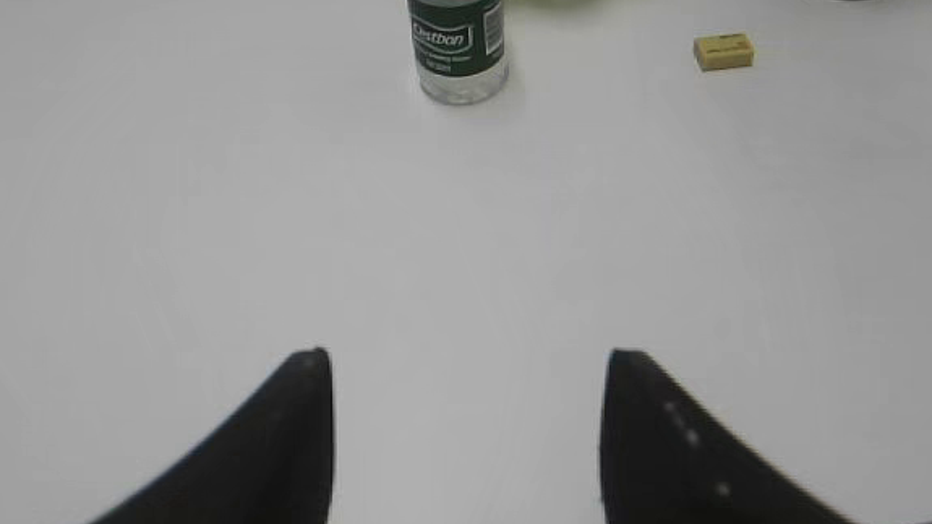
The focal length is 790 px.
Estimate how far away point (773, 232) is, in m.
0.428
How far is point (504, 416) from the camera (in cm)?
37.0
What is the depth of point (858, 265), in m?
0.411
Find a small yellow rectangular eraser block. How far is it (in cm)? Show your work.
Location: (730, 51)
Opposite edges: (696, 54), (752, 49)
Span in the image = √((752 - 696)² + (54 - 49)²) = 56 px
Actual span ≈ 3.6 cm
Distance = focal length × actual span / span in the image = 790 × 3.6 / 56 = 50.8 cm
